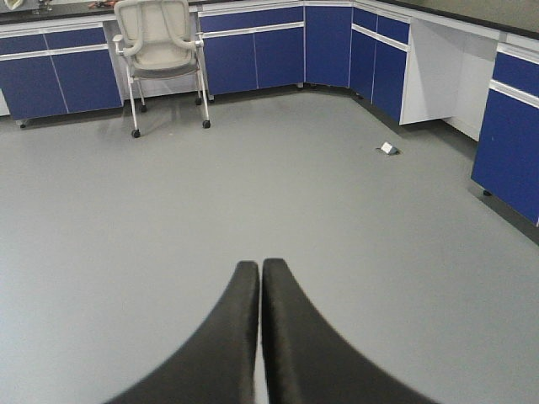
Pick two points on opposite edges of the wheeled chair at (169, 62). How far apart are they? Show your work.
True span ≈ 48.9 cm
Edge pixels: (126, 69), (202, 58)
Span in the image = √((202 - 126)² + (69 - 58)²) = 77 px
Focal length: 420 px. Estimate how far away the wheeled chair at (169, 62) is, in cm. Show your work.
Distance from the camera = focal length · true span / span in the image = 420 · 48.9 / 77 = 266.7 cm
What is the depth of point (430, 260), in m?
1.518
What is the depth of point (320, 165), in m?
2.190
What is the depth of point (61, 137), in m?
2.778
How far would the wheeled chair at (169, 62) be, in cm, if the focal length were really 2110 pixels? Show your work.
Distance from the camera = focal length · true span / span in the image = 2110 · 48.9 / 77 = 1340.0 cm
